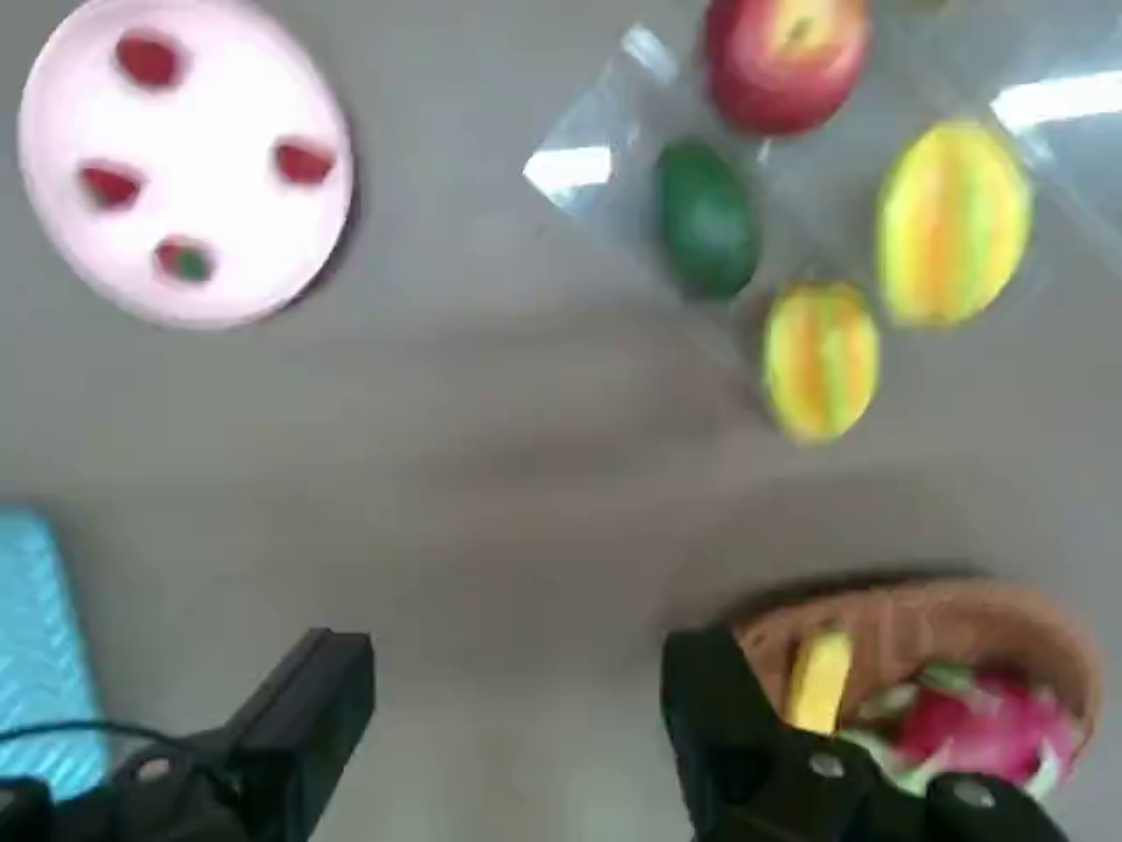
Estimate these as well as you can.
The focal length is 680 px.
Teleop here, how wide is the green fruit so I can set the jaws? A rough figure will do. 0.05 m
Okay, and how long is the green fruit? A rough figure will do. 0.10 m
